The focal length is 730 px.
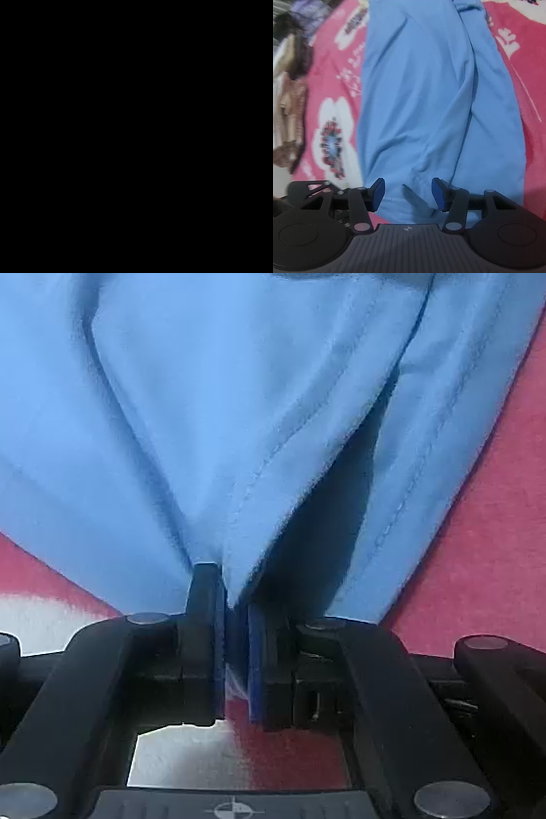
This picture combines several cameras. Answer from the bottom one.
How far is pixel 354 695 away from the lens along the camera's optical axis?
8.9cm

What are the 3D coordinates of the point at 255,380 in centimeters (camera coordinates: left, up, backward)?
(0.4, 3.7, -16.3)

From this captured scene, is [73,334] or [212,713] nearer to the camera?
[212,713]

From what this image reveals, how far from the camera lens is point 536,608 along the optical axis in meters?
0.14

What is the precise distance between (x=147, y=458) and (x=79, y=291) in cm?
5.8

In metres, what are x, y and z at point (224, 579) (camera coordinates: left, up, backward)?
(0.009, -0.006, -0.141)

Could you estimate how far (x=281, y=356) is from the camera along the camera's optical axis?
0.544 ft

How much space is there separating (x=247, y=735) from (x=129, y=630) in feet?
0.14

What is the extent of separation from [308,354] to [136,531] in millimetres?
58

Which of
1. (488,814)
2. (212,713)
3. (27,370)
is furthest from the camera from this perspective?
(27,370)

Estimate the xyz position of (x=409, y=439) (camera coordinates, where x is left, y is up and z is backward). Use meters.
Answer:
(-0.030, 0.023, -0.156)

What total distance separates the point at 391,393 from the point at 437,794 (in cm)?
11.2

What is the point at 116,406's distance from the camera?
16.4 centimetres

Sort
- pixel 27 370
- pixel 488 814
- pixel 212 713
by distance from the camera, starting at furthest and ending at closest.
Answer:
1. pixel 27 370
2. pixel 212 713
3. pixel 488 814

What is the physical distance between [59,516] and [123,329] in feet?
0.18

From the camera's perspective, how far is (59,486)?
15.7 cm

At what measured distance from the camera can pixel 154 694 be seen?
3.97 inches

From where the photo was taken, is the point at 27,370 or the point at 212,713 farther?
the point at 27,370

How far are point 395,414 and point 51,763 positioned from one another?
0.377ft

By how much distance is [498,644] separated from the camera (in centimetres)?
10.1

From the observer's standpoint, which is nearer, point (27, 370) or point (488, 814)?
point (488, 814)

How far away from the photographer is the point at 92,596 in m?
0.15

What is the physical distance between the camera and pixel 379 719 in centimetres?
8.1
